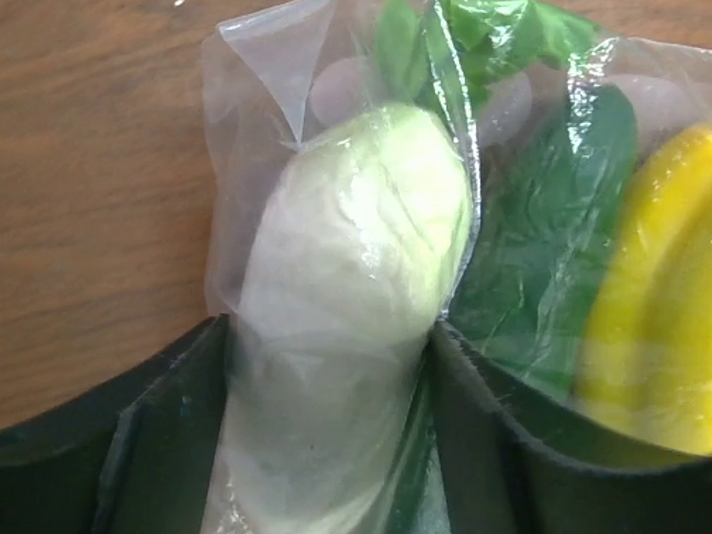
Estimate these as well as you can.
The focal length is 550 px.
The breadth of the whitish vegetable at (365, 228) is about 4 cm.
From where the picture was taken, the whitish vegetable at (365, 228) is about 12 cm away.
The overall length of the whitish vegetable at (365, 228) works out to 11 cm.
